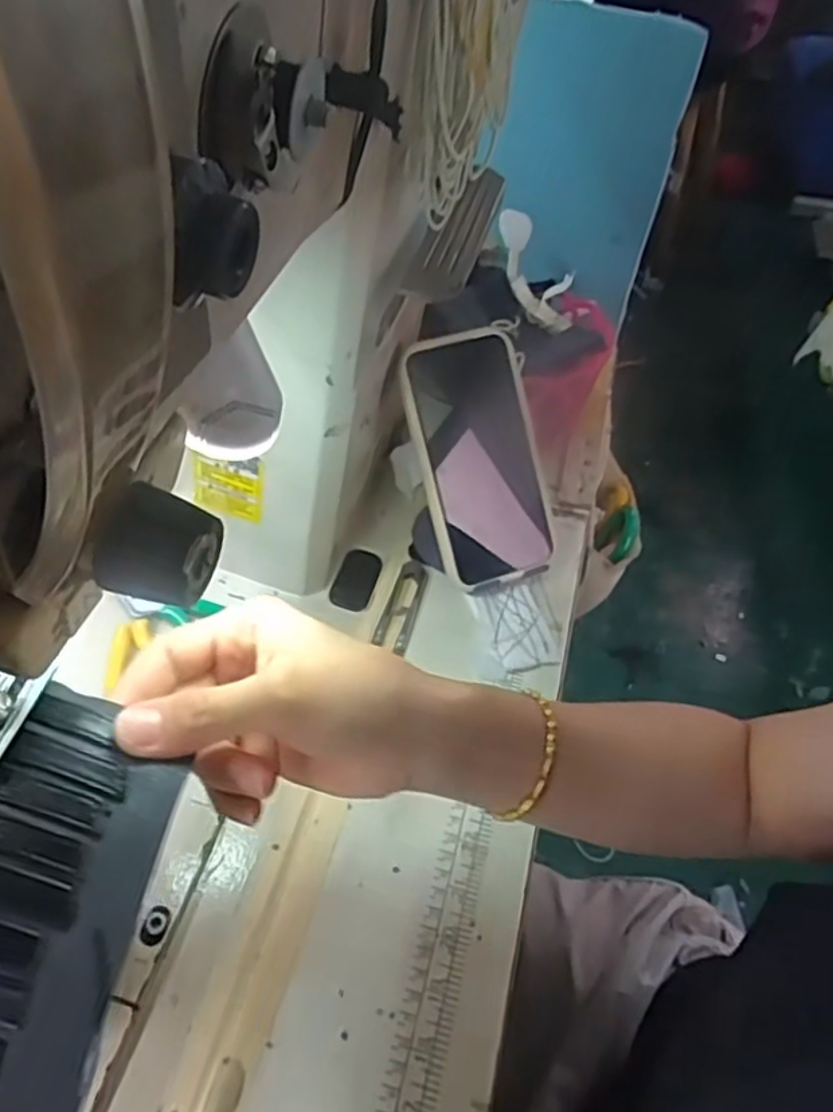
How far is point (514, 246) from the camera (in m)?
0.636
